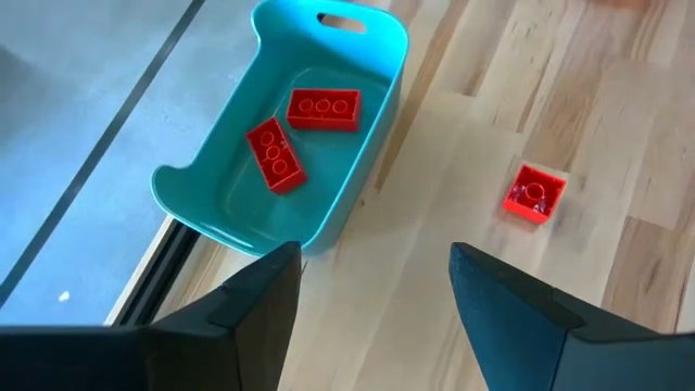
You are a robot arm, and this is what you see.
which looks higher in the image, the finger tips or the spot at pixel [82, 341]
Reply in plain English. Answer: The finger tips are higher in the image.
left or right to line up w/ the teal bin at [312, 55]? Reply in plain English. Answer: The teal bin at [312, 55] lies to the gripper's left.
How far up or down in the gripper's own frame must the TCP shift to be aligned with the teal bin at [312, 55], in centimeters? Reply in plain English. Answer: The up/down move of the end effector in its own frame that lines it up with the teal bin at [312, 55] is 7.0 cm up.
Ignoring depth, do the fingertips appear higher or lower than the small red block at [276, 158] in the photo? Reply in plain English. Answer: The fingertips are lower in the photo.
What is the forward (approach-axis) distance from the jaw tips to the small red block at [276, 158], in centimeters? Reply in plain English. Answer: Only counting the approach direction, the small red block at [276, 158] is forward of the fingertip plane by 20.3 cm.
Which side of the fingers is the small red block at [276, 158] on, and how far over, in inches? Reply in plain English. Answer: The lateral move that lines the hand up with the small red block at [276, 158] is 2.9 in left.
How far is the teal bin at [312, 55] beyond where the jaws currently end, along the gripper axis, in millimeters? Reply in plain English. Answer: Along where the gripper points, the separation between its tips and the teal bin at [312, 55] is 268 mm.
